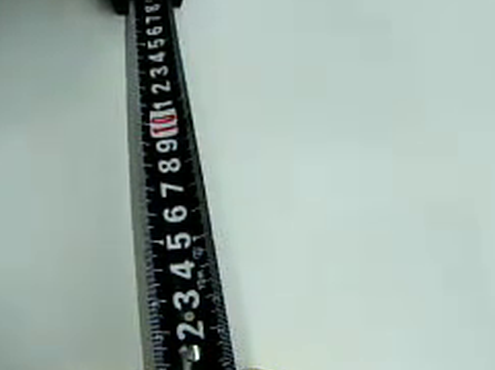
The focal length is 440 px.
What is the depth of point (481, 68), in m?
0.190
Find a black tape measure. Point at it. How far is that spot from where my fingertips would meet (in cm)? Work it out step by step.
Where the fingertips would meet: at (215, 358), depth ≈ 12.5 cm
Black tape measure: at (192, 356), depth ≈ 11.7 cm
Ahead = object depth - fingertip depth = 11.7 - 12.5 = -0.8 cm
Right of the fingertips ≈ -0.7 cm
Down from the fingertips ≈ -0.5 cm
Total distance = √(ahead² + right² + down²) = √((-0.8)² + (-0.7)² + (-0.5)²) = 1.2 cm
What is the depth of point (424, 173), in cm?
16.0
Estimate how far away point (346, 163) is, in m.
0.165
